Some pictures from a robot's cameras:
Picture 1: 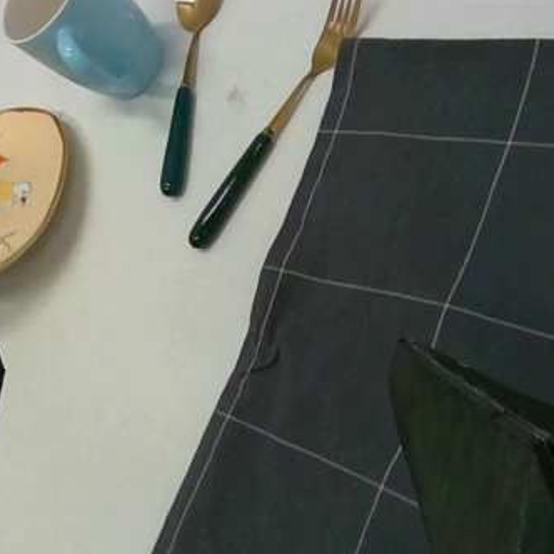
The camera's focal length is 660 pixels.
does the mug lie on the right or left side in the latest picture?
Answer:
left
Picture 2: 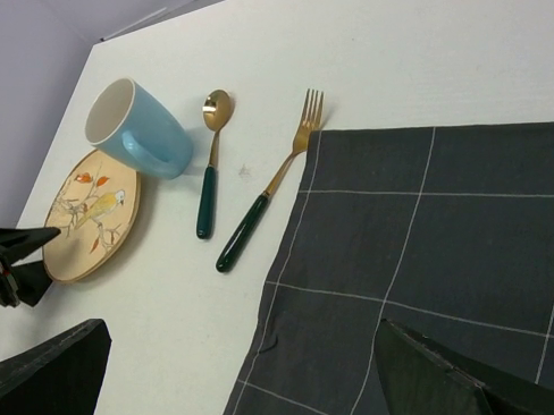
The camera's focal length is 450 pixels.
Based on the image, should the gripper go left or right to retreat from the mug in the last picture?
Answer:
right
